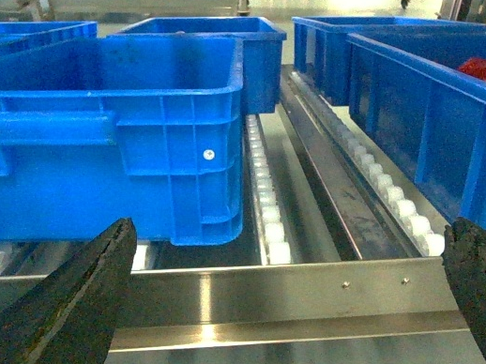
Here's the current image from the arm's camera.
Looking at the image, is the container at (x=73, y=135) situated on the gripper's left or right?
Left

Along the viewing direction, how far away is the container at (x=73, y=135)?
About 12.5 in

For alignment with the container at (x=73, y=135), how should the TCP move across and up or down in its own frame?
Left by 6.3 in and down by 3.1 in

